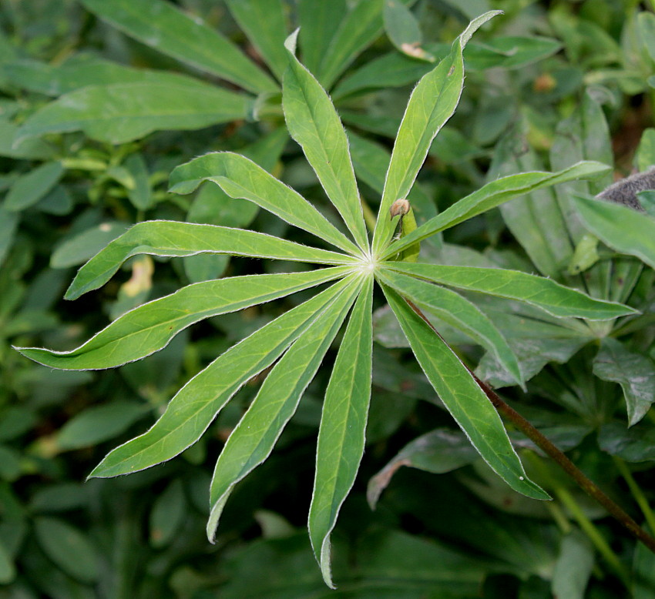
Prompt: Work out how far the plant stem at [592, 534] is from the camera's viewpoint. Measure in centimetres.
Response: It's roughly 20.2cm from the lens.

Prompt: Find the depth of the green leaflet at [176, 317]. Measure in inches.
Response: The camera is 6.4in from the green leaflet at [176, 317].

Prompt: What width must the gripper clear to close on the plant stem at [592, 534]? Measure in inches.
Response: I'd estimate 0.1in.

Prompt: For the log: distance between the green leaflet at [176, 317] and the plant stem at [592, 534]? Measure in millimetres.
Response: Looks like 100mm.

